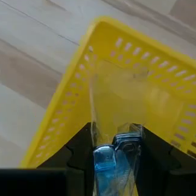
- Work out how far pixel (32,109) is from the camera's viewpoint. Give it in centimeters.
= 18.0
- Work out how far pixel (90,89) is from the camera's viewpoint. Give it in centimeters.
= 16.9
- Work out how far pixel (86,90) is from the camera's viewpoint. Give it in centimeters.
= 16.7
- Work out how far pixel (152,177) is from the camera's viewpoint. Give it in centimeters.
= 7.1
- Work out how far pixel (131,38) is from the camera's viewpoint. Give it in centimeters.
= 12.4
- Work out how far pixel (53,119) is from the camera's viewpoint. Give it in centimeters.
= 12.7
